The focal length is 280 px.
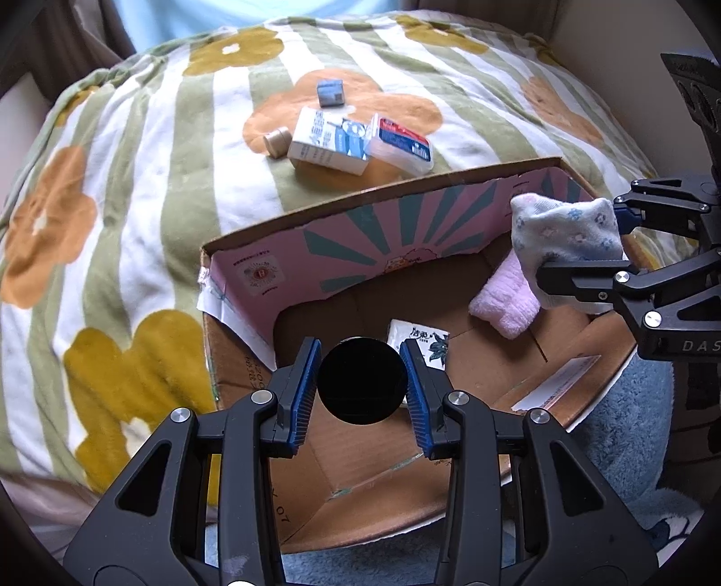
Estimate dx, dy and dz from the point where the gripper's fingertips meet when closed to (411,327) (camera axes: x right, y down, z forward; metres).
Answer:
(0.037, 0.005, 0.073)

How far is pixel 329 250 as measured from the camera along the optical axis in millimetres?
190

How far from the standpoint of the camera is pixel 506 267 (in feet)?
0.701

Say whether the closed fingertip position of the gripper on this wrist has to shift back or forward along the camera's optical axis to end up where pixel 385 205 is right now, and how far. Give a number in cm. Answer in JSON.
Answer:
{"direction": "forward", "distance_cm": 4.7}

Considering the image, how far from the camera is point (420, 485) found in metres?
0.107

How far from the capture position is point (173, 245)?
0.237m

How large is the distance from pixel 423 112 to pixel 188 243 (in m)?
0.350

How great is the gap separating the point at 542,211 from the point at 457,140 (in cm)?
25.2

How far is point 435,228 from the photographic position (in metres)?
0.213

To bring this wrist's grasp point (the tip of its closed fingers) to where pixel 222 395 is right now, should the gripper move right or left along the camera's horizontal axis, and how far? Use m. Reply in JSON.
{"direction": "left", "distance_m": 0.065}

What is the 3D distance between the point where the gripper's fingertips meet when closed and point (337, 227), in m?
0.082

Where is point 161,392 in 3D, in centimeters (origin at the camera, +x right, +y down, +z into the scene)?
(-17.7, 10.4, 18.2)

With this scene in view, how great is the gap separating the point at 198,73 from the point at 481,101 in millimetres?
560

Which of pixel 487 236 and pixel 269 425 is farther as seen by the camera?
pixel 487 236

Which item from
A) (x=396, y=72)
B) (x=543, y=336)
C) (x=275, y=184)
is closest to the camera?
(x=543, y=336)

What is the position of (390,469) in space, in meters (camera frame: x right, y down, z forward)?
(0.020, 0.138, 0.161)

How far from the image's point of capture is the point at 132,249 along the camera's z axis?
0.232m

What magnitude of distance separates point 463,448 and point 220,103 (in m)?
0.513

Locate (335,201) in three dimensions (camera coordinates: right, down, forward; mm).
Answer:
(-16, -44, 164)

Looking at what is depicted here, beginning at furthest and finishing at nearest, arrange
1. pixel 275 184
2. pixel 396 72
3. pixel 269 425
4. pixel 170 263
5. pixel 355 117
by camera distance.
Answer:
pixel 396 72 > pixel 355 117 > pixel 275 184 > pixel 170 263 > pixel 269 425

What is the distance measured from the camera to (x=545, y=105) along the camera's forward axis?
0.445 metres

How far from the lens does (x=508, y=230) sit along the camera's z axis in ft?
0.861

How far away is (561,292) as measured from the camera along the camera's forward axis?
115mm

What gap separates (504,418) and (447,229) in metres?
0.172

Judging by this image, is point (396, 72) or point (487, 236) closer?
point (487, 236)

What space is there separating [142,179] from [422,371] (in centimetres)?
42.0

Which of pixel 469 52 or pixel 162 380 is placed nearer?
pixel 162 380
